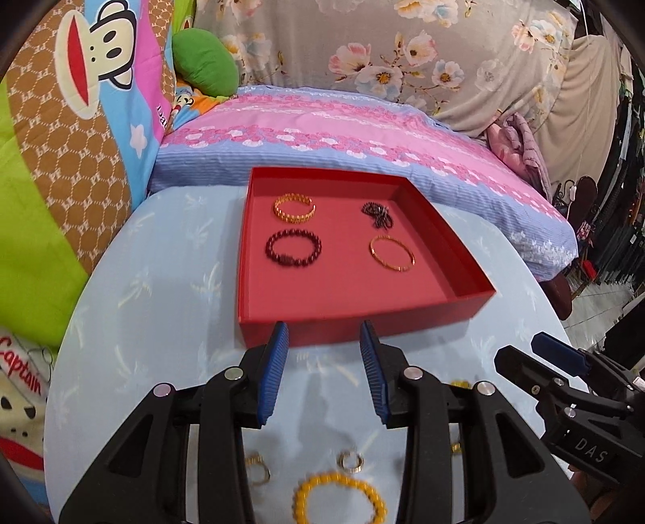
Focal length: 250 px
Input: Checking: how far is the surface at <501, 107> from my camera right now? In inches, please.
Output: roughly 32 inches
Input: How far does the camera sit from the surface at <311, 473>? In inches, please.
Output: roughly 5 inches
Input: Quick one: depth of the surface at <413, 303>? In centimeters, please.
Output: roughly 25 centimeters
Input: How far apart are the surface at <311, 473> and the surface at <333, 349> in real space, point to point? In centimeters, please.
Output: roughly 11 centimeters
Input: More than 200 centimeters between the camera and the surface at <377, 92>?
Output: no
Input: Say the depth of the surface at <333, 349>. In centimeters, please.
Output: roughly 20 centimeters
